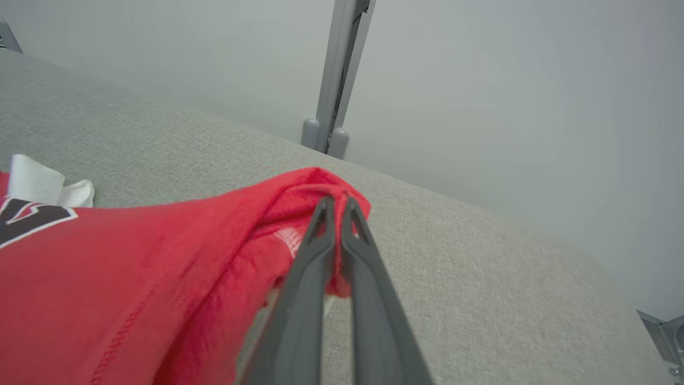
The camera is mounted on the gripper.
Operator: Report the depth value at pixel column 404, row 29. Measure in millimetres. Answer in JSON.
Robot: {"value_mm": 423}
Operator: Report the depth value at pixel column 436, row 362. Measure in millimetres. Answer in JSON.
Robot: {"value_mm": 171}
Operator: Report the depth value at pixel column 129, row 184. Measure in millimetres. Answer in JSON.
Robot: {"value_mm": 214}
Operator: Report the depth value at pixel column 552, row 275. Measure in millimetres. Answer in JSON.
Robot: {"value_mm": 254}
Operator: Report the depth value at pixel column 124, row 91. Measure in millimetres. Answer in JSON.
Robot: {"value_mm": 326}
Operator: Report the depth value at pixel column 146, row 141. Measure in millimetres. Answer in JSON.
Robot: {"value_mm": 258}
